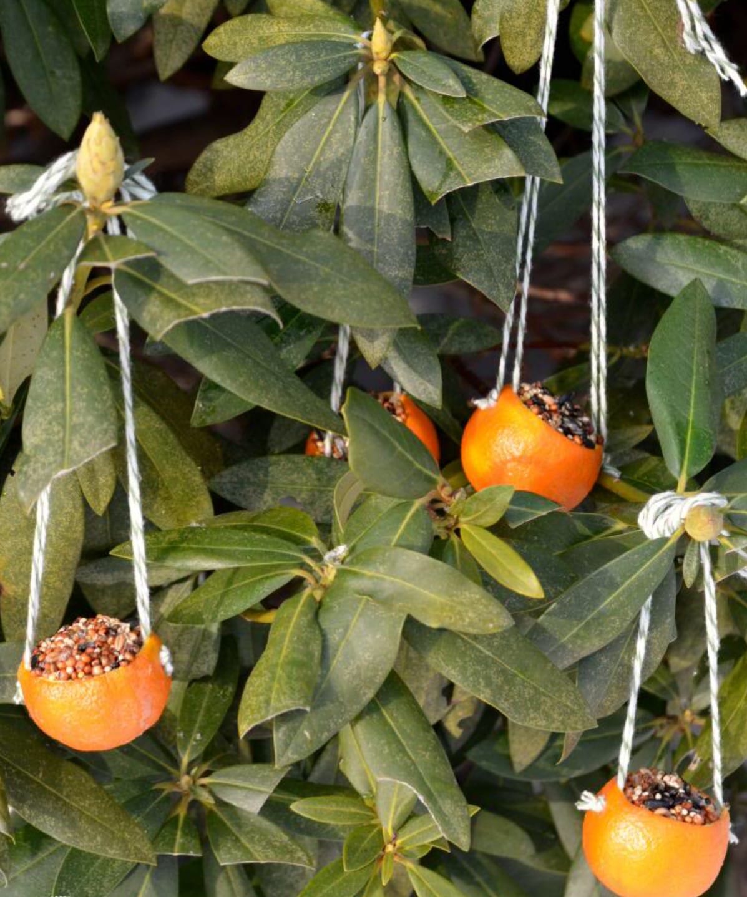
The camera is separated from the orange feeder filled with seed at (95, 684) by 0.778 m.
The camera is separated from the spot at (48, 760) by 0.885 m.
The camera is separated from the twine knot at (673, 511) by 0.818 m.
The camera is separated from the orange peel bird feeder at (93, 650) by 0.802 m.
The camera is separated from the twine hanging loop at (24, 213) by 0.764 m.
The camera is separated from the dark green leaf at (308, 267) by 0.765 m.
